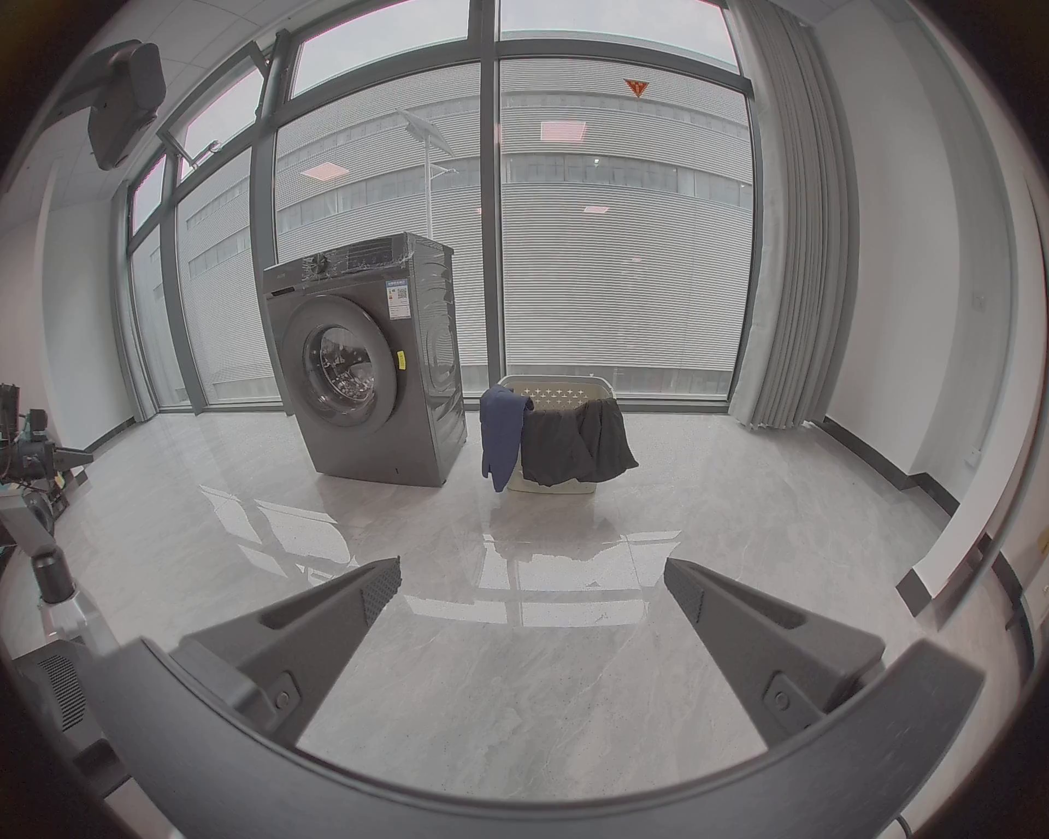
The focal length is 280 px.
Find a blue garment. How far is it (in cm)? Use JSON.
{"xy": [504, 409], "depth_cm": 79.7}
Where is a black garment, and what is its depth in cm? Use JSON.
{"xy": [581, 444], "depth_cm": 81.1}
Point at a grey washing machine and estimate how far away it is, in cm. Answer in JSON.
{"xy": [362, 319], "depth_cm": 70.6}
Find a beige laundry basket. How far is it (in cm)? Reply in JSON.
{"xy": [551, 391], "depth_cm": 105.6}
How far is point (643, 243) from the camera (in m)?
1.272
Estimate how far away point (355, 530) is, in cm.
79.6
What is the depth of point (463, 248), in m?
1.306
